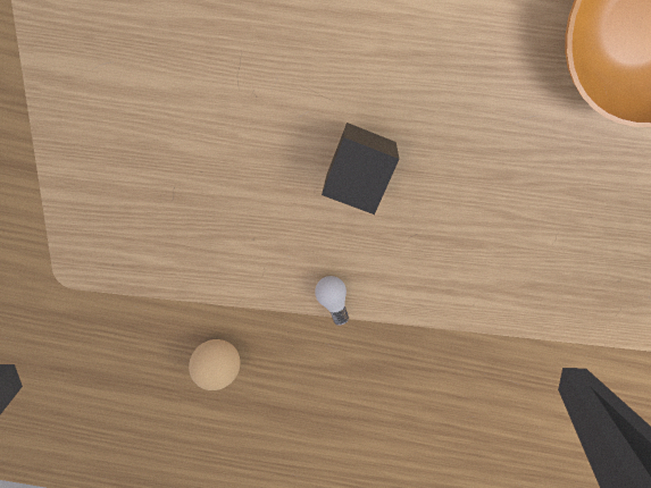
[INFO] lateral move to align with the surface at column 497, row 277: 124 mm right
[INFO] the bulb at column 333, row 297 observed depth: 391 mm
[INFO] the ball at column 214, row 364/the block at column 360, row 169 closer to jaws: the block
